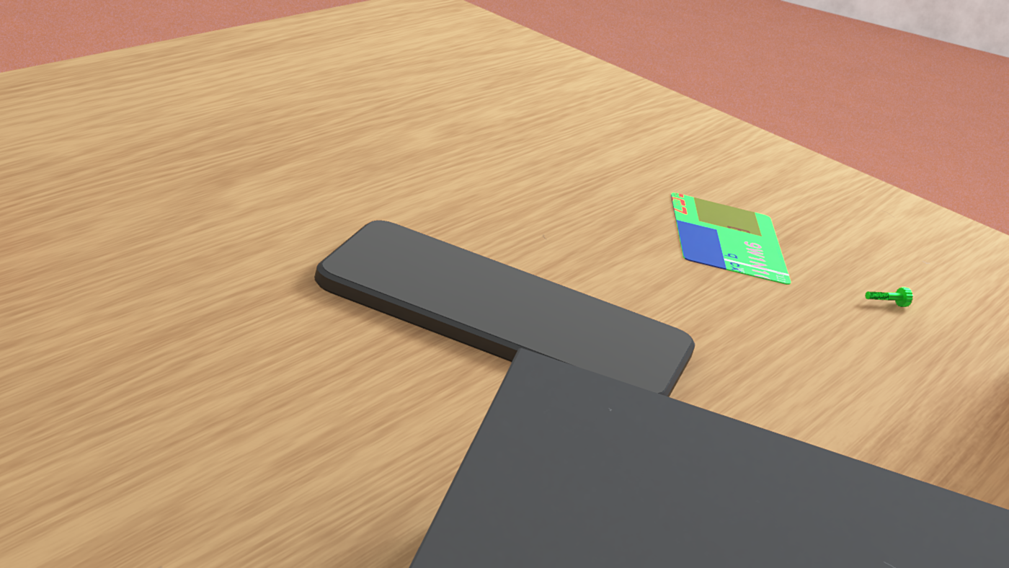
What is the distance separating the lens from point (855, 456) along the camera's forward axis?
737 millimetres

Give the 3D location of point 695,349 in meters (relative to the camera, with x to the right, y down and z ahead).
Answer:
(0.082, 0.028, 0.789)

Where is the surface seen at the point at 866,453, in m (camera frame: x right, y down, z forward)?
(0.146, 0.068, 0.743)

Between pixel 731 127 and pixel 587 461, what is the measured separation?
57.0cm

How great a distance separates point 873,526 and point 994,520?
0.161 feet

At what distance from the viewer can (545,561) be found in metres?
0.49

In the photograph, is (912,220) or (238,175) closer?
(238,175)

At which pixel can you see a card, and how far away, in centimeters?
(729, 238), 91.6 centimeters

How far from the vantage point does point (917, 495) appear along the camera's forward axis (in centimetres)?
57.9

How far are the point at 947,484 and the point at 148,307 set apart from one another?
1.058 ft

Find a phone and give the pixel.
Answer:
[500,306]

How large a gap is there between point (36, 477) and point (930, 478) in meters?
0.35

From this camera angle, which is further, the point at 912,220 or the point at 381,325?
the point at 912,220

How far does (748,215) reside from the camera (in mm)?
953

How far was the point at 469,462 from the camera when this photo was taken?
526 mm

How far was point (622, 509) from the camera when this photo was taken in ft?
1.72

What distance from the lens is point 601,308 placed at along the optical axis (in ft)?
2.57

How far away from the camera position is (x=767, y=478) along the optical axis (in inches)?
22.19
